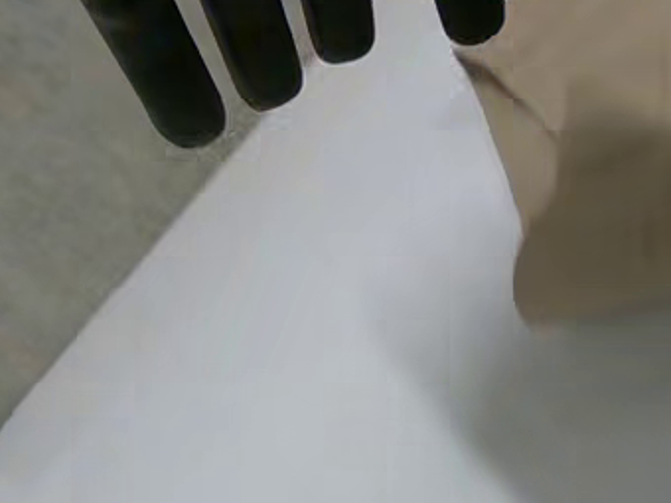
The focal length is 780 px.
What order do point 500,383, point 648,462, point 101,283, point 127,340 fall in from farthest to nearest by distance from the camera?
point 101,283, point 127,340, point 500,383, point 648,462

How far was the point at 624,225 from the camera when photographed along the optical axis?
0.25 meters

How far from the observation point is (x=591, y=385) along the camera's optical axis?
219mm

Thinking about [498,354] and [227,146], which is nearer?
[498,354]

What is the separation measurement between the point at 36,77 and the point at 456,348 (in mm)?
441

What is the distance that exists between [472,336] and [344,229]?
142mm

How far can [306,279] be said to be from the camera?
0.40 metres

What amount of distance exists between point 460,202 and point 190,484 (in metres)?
0.18

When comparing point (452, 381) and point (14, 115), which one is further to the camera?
point (14, 115)

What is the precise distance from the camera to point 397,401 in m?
0.28

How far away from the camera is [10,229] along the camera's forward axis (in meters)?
0.63

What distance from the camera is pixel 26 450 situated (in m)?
0.57

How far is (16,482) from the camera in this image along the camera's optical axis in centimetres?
54.8

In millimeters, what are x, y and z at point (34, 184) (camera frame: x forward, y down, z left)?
(619, -51, 223)

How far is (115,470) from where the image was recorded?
0.44 metres

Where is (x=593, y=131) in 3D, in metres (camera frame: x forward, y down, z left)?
(0.289, -0.047, -0.100)

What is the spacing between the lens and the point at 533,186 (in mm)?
297

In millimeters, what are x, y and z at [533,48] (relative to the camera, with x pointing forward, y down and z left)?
(359, -97, -94)

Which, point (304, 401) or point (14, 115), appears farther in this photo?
point (14, 115)

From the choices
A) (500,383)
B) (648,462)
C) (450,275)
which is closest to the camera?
(648,462)

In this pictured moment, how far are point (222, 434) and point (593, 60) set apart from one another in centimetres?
23.7

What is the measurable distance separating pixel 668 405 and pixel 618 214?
0.257 ft

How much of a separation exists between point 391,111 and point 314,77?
0.573ft
